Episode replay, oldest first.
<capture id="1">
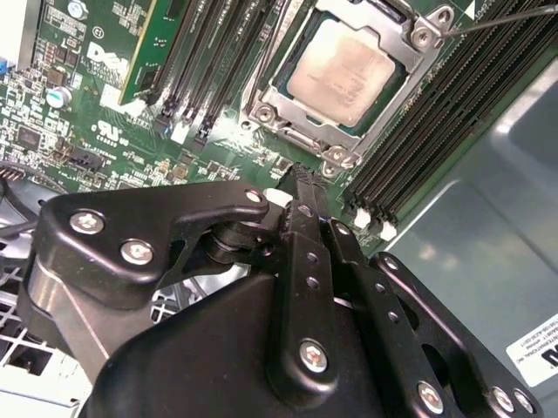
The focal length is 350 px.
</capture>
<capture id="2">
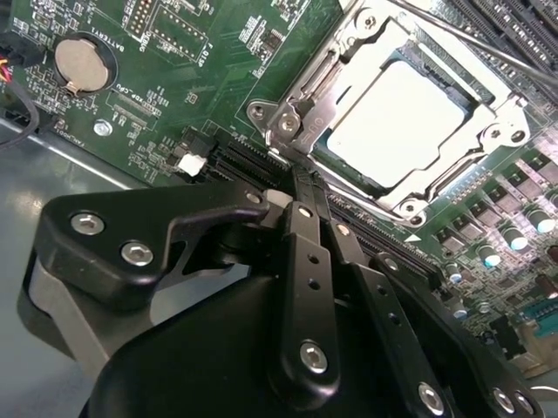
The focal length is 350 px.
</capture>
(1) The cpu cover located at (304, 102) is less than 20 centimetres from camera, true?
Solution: Yes
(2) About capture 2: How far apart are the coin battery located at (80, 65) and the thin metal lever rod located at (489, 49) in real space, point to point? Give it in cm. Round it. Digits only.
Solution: 15
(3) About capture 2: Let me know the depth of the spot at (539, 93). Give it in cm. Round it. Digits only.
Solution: 13
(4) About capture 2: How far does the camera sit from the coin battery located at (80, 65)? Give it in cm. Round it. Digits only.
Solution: 13
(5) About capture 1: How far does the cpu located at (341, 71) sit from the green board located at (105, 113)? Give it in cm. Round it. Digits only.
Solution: 13
